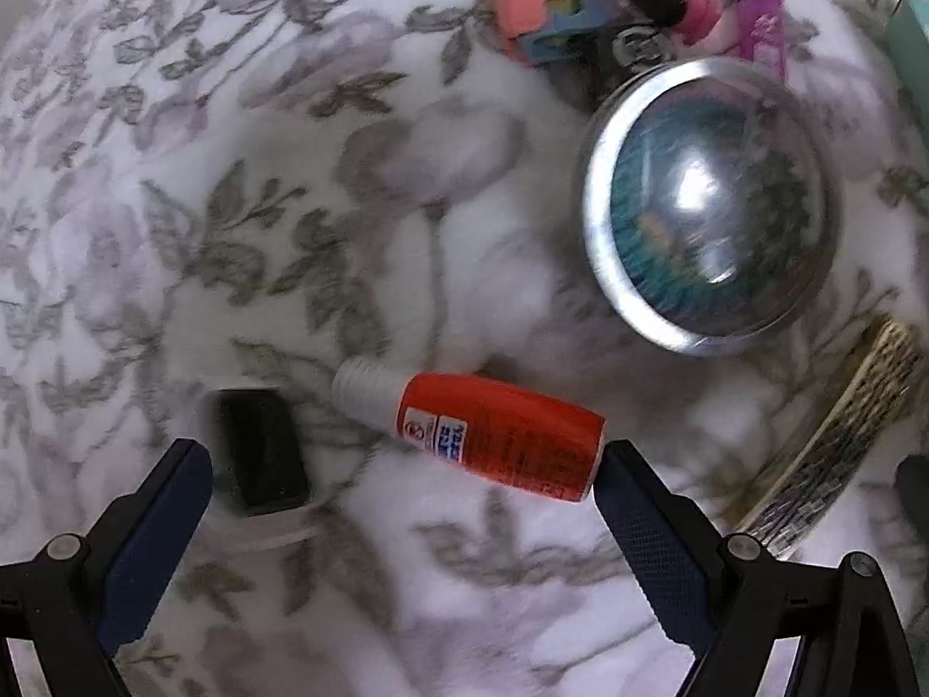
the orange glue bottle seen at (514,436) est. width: 2 cm.
